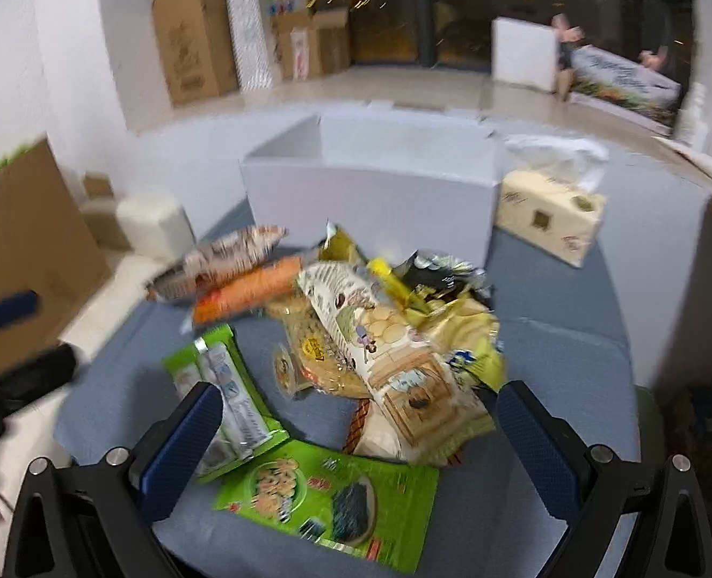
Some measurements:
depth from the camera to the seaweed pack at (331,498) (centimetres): 19.0
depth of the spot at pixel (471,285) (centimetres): 26.7
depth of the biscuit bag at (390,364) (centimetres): 20.0
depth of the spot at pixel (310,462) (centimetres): 21.1
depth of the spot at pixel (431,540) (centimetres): 17.2
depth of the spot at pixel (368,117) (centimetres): 45.7
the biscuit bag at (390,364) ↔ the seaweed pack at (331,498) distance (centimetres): 10.3
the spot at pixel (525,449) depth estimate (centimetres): 8.1
